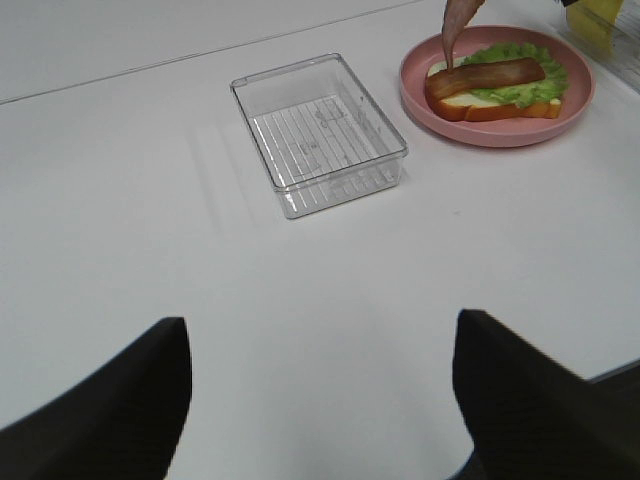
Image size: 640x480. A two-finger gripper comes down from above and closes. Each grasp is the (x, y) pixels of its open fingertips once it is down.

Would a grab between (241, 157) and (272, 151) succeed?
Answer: Yes

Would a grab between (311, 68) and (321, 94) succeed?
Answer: Yes

